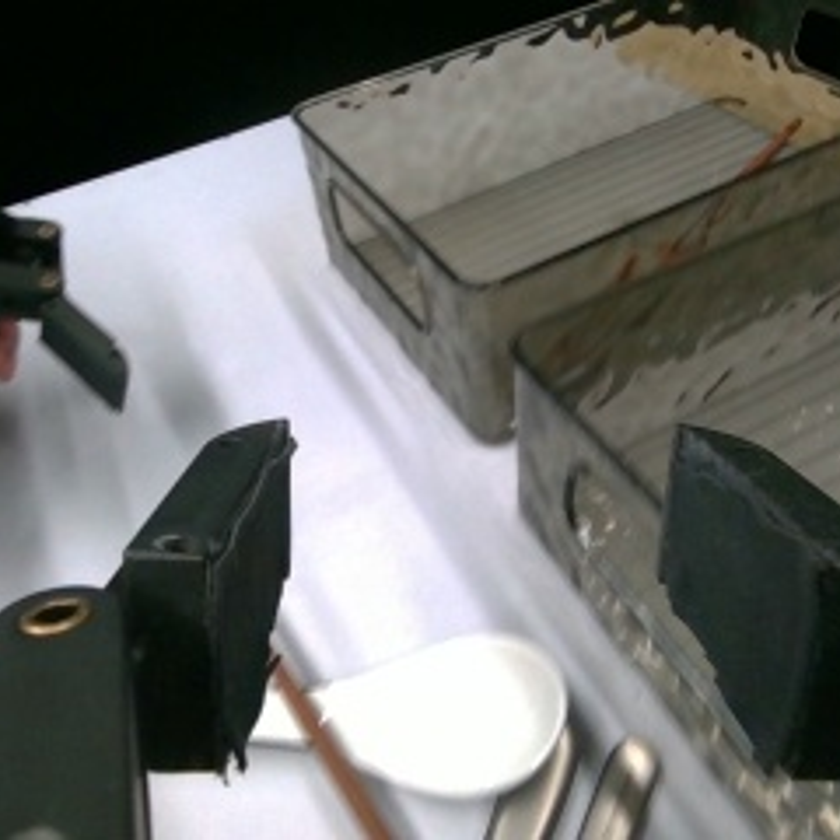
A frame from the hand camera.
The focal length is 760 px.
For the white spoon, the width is 1.7 inches.
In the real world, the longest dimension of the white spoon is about 2.4 inches.
